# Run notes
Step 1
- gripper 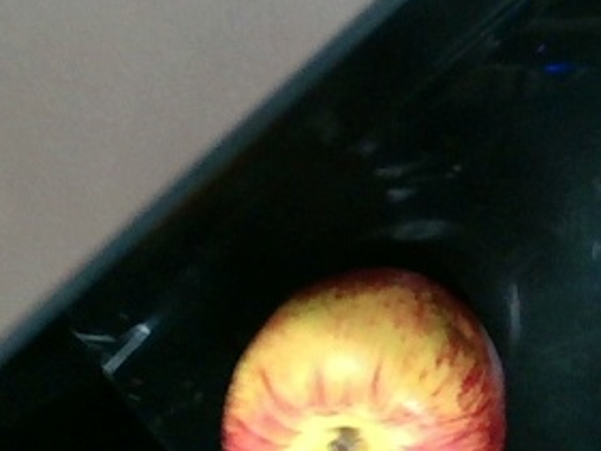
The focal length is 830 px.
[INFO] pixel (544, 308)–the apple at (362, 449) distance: 0.079 metres.
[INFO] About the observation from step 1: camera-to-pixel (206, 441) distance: 0.292 metres.
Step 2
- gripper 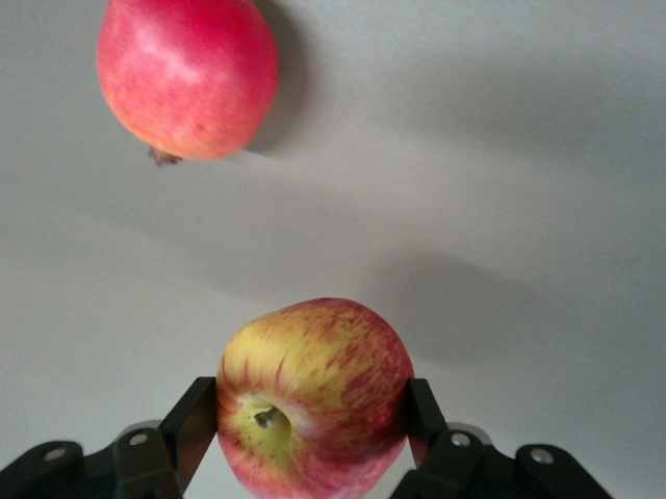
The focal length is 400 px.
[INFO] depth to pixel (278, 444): 0.136 metres.
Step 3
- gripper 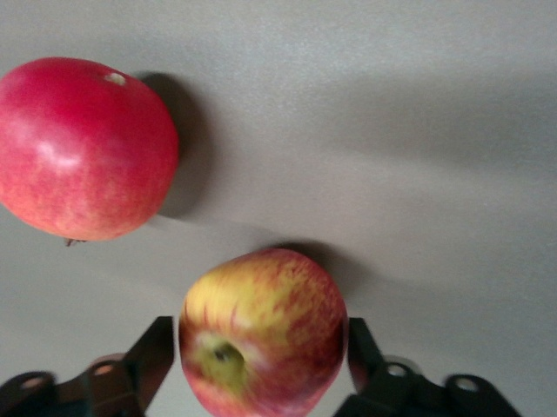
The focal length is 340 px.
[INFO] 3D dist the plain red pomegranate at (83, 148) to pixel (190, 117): 0.064 metres.
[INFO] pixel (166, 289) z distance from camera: 0.219 metres.
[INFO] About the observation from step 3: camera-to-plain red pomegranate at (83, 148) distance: 0.120 metres.
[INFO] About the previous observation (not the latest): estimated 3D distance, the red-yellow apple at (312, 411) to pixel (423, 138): 0.143 metres.
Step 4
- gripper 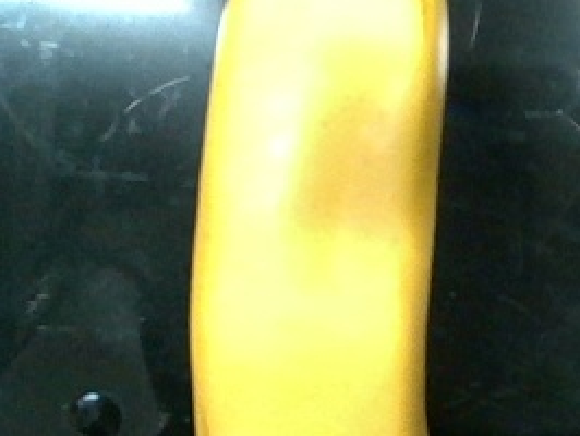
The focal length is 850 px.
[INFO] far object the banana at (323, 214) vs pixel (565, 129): Pixel (565, 129).
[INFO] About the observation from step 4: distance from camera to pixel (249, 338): 0.124 metres.
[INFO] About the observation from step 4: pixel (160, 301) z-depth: 0.168 metres.
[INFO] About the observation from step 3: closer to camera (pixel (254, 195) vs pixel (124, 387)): Pixel (124, 387).
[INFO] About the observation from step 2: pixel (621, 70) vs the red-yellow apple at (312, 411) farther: Pixel (621, 70).
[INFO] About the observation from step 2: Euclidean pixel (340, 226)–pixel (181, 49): 0.123 metres.
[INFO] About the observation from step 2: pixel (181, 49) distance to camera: 0.149 metres.
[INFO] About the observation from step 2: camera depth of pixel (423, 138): 0.205 metres.
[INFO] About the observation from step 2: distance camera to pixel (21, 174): 0.290 metres.
